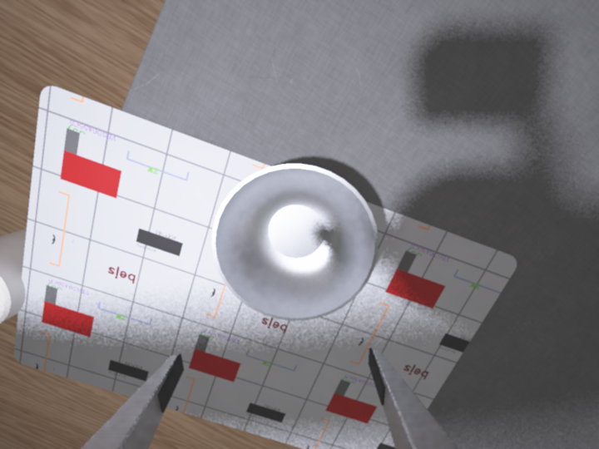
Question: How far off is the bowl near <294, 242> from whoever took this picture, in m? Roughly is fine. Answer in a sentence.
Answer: It's 0.30 meters away.

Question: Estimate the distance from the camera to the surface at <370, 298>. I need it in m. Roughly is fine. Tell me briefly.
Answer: 0.32 meters from the camera.

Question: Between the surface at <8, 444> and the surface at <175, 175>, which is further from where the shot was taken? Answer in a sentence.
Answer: The surface at <8, 444> lies farther out.

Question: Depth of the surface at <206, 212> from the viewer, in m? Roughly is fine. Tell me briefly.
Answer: Close to 0.30 meters.

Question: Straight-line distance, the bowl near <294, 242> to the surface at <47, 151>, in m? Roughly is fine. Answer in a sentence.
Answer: That's roughly 0.26 meters.

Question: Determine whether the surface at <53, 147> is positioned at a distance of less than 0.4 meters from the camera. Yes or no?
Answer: yes

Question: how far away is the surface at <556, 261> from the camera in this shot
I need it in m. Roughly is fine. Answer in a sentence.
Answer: I'd estimate 0.30 meters.

